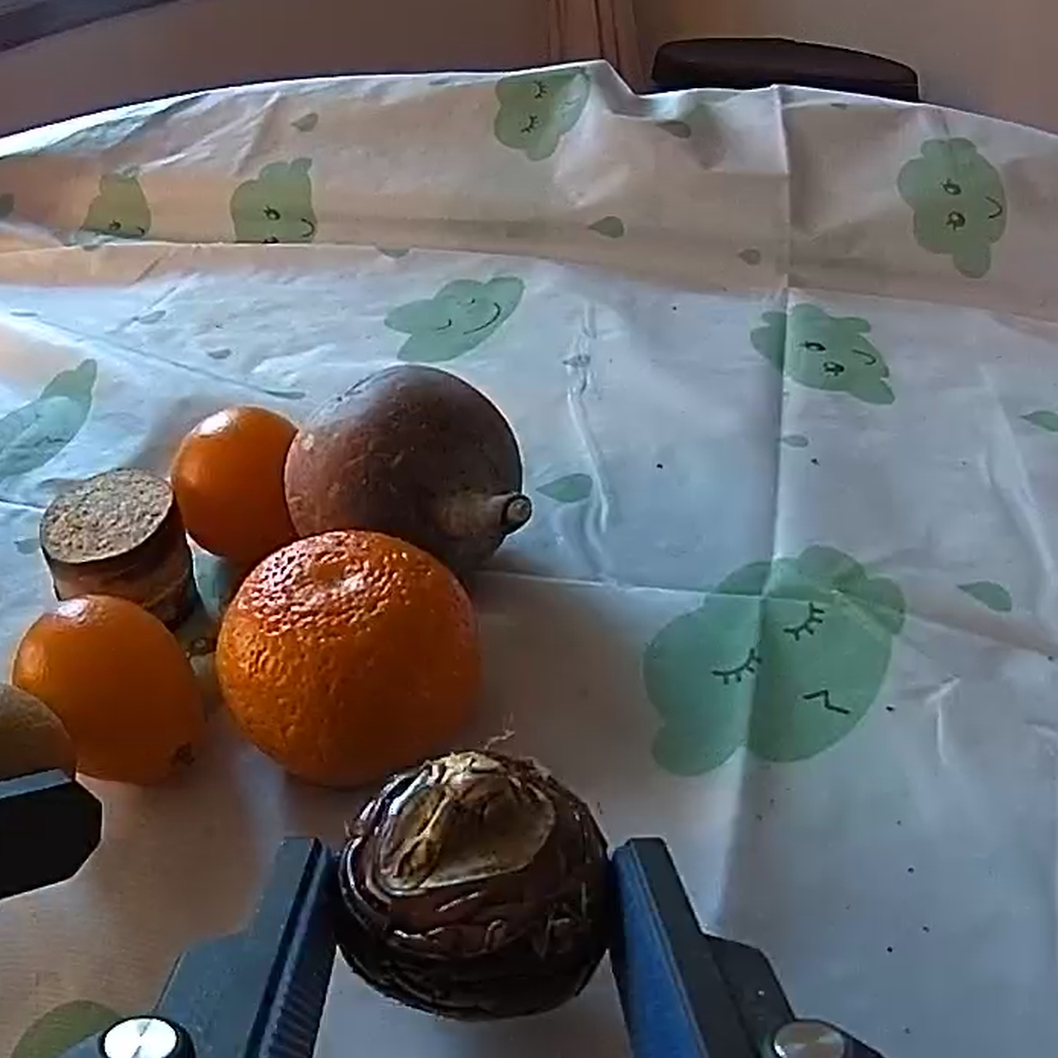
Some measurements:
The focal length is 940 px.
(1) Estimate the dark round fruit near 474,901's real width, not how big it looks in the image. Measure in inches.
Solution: About 1.3 in across.
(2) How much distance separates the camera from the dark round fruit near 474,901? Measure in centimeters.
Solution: Roughly 10.6 cm from the viewpoint.
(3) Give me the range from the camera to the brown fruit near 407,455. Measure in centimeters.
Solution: 17.8 cm, roughly.
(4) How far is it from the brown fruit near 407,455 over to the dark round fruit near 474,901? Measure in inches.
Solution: That's roughly 3.8 in.
